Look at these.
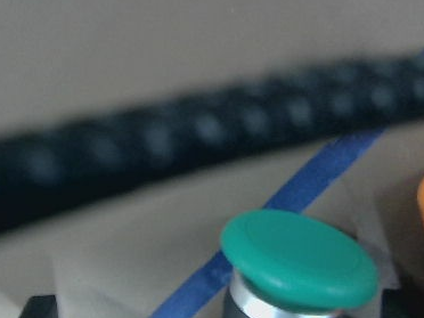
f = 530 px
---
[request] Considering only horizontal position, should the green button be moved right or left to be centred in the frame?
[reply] left
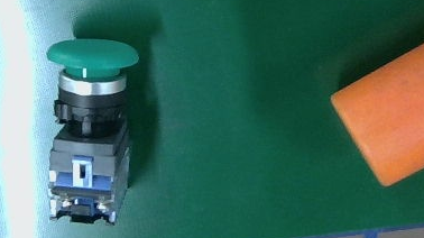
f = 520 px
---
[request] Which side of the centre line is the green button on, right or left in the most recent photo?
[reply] left
